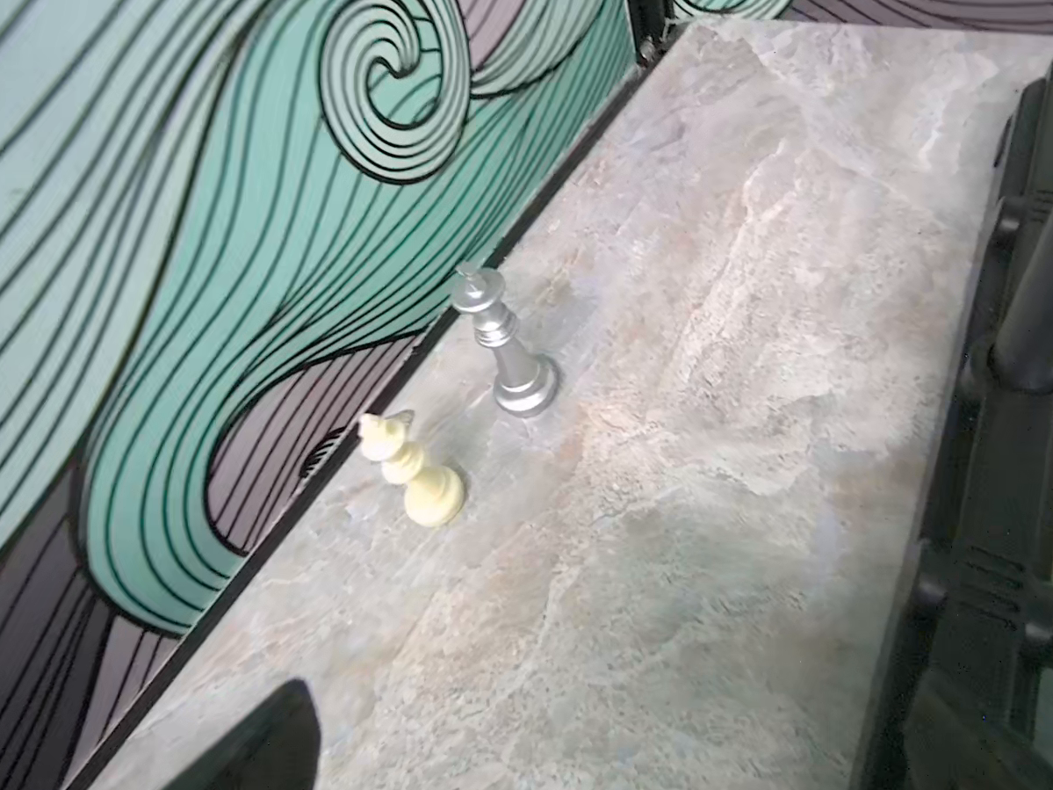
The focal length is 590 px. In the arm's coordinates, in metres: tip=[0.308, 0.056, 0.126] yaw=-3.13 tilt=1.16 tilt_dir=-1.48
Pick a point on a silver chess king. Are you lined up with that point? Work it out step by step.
Silver chess king: at (508, 343)
Going straight down, the gripper lands at: (688, 786)
Offset right in the picture ≈ -0.063 m
Offset up in the picture ≈ 0.150 m
Picture right, in the arm's axes = (cos(yaw), sin(yaw)) = (cos(-3.13), sin(-3.13)) = (-1.000, -0.012)
Picture up, in the arm's axes = (-sin(yaw), cos(yaw)) = (0.012, -1.000)
Move = offset right · picture right + offset up · picture up = -0.063 · (-1.000, -0.012) + 0.150 · (0.012, -1.000) = (0.065, -0.149) m
Target = tip + move = (0.308, 0.056) + (0.065, -0.149) = (0.373, -0.093) m
Distance to move = √(0.065² + (-0.149)²) = 0.163 m
Lined up (within 0.02 m)? 0.163 ≥ 0.02, so no
